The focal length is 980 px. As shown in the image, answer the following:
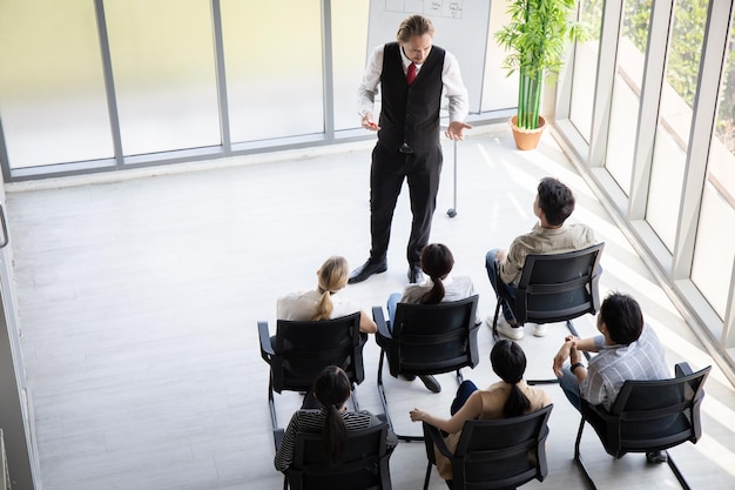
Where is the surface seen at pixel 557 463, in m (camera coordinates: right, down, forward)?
(1.01, 1.17, 5.26)

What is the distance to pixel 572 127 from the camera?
8.80m

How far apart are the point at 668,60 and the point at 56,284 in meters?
4.55

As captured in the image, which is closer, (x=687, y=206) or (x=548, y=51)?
(x=687, y=206)

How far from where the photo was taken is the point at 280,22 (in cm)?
823

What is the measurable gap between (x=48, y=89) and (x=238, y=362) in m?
3.23

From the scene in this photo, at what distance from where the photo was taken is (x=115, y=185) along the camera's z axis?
822 cm

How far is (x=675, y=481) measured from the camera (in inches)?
203

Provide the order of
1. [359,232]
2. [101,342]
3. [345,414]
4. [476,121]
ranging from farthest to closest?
[476,121]
[359,232]
[101,342]
[345,414]

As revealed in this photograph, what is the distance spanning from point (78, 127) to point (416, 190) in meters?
3.23

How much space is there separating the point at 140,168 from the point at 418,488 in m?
4.36

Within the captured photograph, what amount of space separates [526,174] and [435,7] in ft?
5.20

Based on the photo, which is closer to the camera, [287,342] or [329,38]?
[287,342]

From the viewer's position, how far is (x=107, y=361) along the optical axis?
611 cm

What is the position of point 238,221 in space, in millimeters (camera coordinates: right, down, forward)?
(-996, -182, 7613)

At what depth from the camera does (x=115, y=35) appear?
7891mm

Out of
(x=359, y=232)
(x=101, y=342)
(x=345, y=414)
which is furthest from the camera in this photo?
(x=359, y=232)

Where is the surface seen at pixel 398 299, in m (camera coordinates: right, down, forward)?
(0.18, 0.31, 5.63)

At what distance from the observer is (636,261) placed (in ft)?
23.3

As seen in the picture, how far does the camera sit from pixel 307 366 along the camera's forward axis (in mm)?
5137

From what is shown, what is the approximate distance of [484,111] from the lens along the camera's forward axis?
9.08 m

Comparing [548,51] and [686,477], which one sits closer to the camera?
[686,477]

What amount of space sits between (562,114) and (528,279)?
12.5 feet
